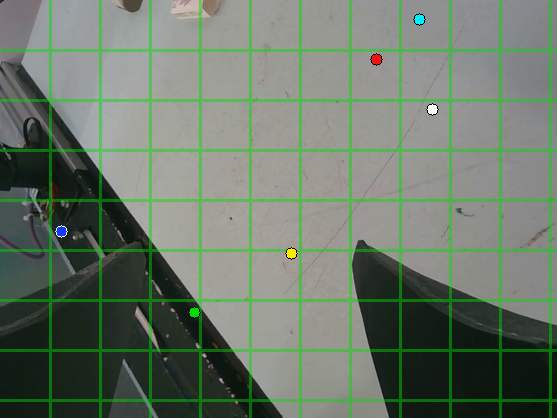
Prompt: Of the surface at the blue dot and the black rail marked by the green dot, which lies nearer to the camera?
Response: black rail marked by the green dot

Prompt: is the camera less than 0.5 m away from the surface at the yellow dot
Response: yes

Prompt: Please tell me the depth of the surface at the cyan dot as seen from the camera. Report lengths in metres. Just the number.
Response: 0.301

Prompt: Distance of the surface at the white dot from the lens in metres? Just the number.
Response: 0.296

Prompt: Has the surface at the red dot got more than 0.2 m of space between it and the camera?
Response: yes

